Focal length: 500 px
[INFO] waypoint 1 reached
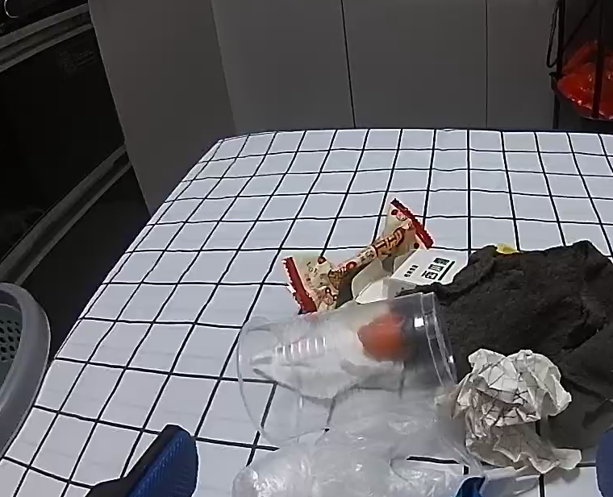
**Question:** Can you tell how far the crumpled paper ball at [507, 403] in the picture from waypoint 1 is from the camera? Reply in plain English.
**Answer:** The depth of the crumpled paper ball at [507, 403] in the picture from waypoint 1 is 202 millimetres.

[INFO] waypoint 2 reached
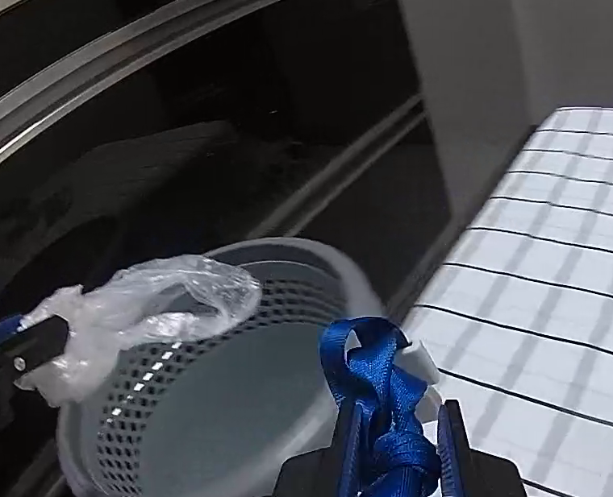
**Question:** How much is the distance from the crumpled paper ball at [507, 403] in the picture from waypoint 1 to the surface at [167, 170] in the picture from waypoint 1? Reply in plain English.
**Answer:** The actual distance between the crumpled paper ball at [507, 403] in the picture from waypoint 1 and the surface at [167, 170] in the picture from waypoint 1 is close to 1016 millimetres.

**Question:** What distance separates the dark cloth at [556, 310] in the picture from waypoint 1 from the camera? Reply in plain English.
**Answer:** Measured from the camera, the dark cloth at [556, 310] in the picture from waypoint 1 is 244 millimetres away.

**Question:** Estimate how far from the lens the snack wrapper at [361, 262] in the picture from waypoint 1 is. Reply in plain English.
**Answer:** The depth of the snack wrapper at [361, 262] in the picture from waypoint 1 is 329 millimetres.

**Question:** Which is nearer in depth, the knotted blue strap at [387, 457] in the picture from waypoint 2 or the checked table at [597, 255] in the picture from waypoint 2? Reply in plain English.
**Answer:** From the camera's viewpoint, the closer of the knotted blue strap at [387, 457] in the picture from waypoint 2 and the checked table at [597, 255] in the picture from waypoint 2 is the knotted blue strap.

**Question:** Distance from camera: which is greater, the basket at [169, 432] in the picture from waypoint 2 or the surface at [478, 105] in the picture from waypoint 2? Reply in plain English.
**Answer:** Of the two, the basket at [169, 432] in the picture from waypoint 2 and the surface at [478, 105] in the picture from waypoint 2, the farther is the surface at [478, 105] in the picture from waypoint 2.

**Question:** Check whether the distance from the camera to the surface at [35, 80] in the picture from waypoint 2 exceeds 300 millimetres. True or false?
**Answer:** true

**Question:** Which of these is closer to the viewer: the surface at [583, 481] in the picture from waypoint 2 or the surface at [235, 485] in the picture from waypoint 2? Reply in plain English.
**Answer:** Looking at the surface at [583, 481] in the picture from waypoint 2 and the surface at [235, 485] in the picture from waypoint 2, what sits nearer the lens is the surface at [583, 481] in the picture from waypoint 2.

